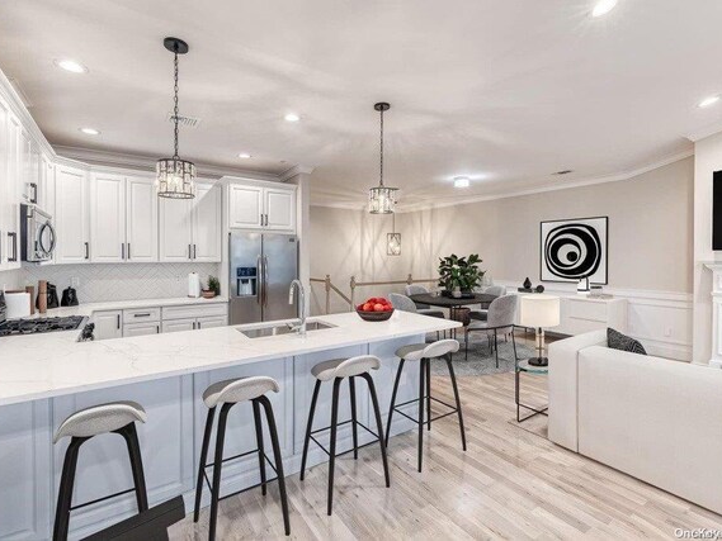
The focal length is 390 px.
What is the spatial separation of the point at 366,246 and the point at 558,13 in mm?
7600

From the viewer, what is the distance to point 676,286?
16.8ft

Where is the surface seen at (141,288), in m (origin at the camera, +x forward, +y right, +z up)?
(4.67, -2.69, -0.22)

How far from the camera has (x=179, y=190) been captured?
253cm

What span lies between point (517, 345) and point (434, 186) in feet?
9.77

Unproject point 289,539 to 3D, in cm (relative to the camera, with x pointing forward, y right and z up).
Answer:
(193, -36, -134)

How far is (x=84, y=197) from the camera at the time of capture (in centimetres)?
411

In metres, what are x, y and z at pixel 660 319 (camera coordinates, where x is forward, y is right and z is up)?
(5.32, 4.03, -0.67)

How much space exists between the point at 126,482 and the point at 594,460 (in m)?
2.90

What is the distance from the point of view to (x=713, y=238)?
165 inches

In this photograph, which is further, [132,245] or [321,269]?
[321,269]

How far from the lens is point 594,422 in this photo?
266 cm

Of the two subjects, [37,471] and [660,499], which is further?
[660,499]

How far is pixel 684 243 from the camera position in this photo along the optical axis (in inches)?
197

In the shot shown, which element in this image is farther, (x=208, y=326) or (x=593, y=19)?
(x=208, y=326)

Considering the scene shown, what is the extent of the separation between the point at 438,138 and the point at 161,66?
2664 mm

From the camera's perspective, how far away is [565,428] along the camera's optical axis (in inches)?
112

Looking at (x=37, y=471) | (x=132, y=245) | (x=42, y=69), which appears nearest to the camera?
(x=37, y=471)

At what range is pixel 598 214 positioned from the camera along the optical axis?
19.8 feet

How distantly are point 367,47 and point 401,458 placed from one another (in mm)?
2705

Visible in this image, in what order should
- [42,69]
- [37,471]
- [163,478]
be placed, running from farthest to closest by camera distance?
1. [42,69]
2. [163,478]
3. [37,471]

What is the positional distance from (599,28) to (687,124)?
245 centimetres

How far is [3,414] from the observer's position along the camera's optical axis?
1675 mm
